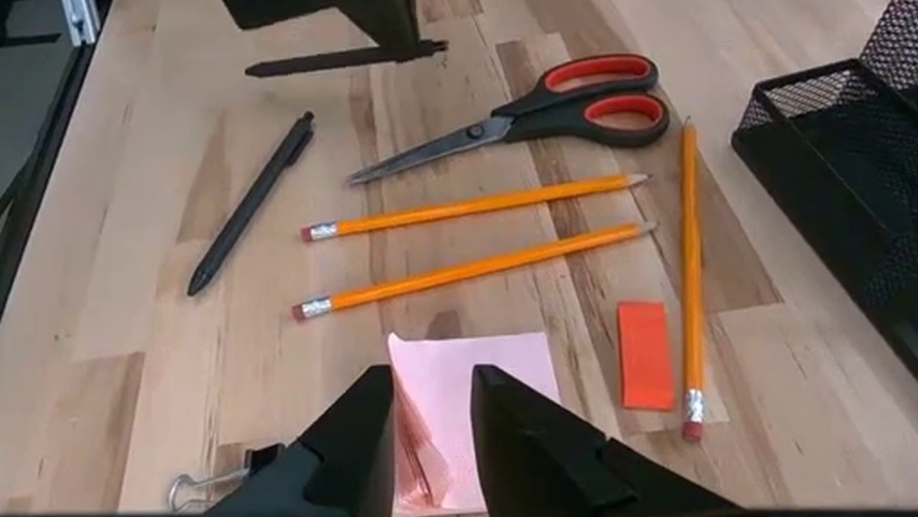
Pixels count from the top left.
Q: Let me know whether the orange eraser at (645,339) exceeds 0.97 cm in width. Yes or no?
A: yes
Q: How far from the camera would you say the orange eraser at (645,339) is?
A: Maybe 25.8 cm.
